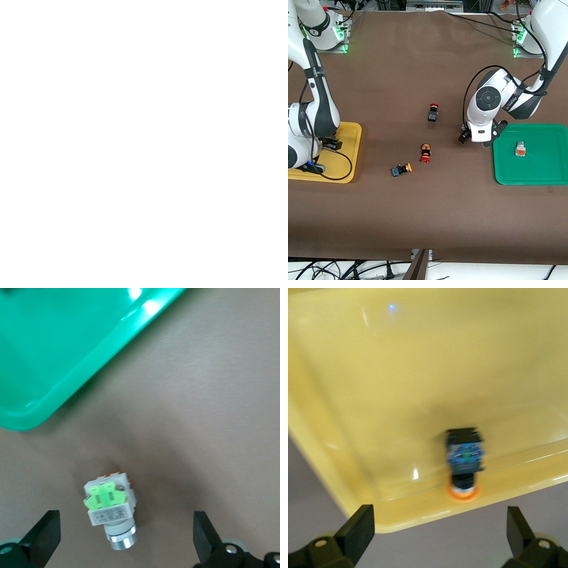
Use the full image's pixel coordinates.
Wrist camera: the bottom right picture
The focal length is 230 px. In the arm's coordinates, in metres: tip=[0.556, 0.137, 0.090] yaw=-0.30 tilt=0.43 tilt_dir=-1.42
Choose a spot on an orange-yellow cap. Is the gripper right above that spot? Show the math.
Orange-yellow cap: at (456, 496)
Spot straight below the gripper: (429, 442)
Error right in the image ≈ 0.025 m
Error up in the image ≈ -0.063 m
Image right, in the arm's axes = (cos(yaw), sin(yaw)) = (cos(-0.30), sin(-0.30)) = (0.955, -0.296)
Image up, in the arm's axes = (-sin(yaw), cos(yaw)) = (0.296, 0.955)
Move = error right × image right + error up × image up = 0.025 × (0.955, -0.296) + (-0.063) × (0.296, 0.955) = (0.005, -0.068) m
New position = tip + move = (0.556, 0.137) + (0.005, -0.068) = (0.561, 0.069) m
Length of the move = √(0.005² + (-0.068)²) = 0.068 m
Lined up (within 0.02 m)? 0.068 ≥ 0.02, so no
